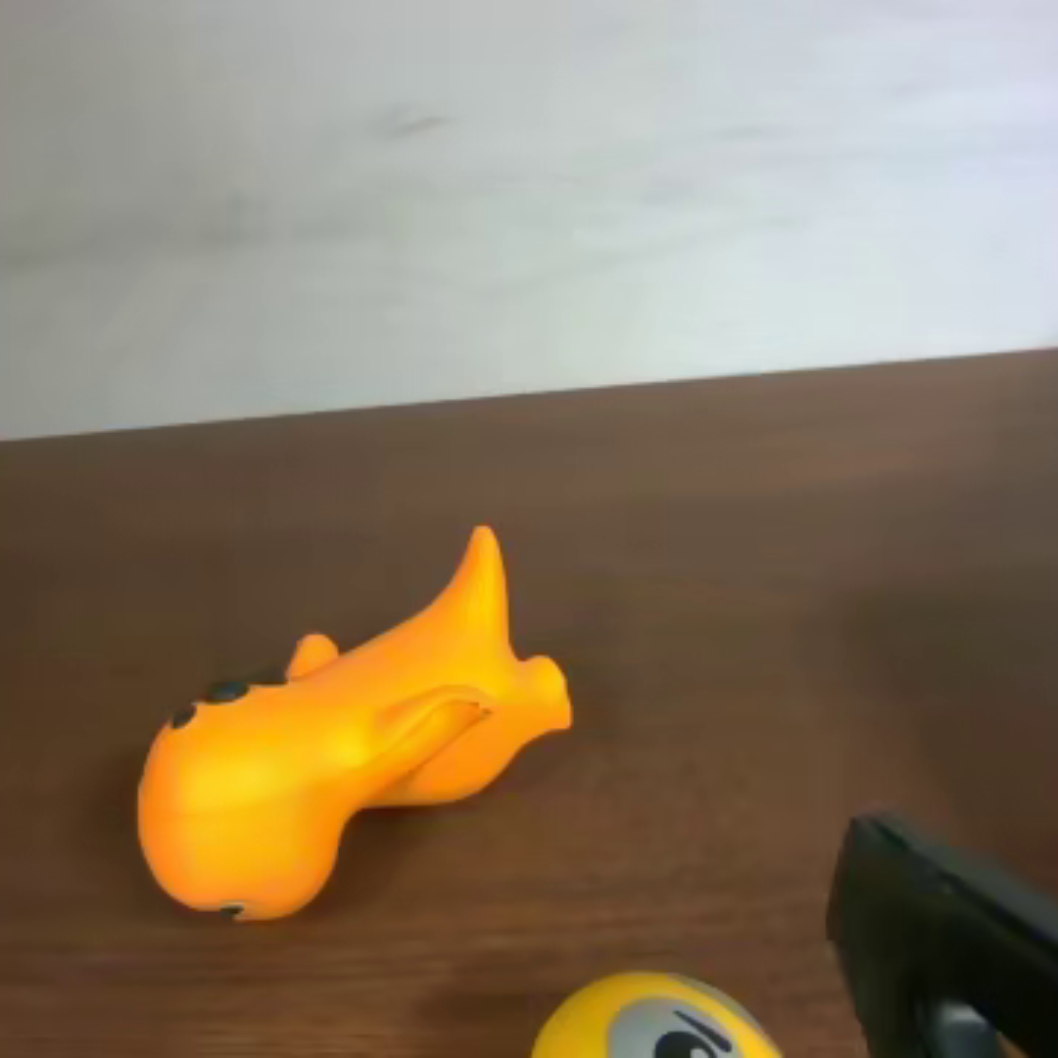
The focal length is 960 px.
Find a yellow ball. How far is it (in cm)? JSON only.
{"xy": [642, 1015], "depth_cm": 19.4}
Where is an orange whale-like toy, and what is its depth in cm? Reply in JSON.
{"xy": [395, 721], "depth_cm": 28.2}
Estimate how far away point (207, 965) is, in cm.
28.4
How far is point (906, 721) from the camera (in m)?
0.331
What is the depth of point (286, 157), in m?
0.561
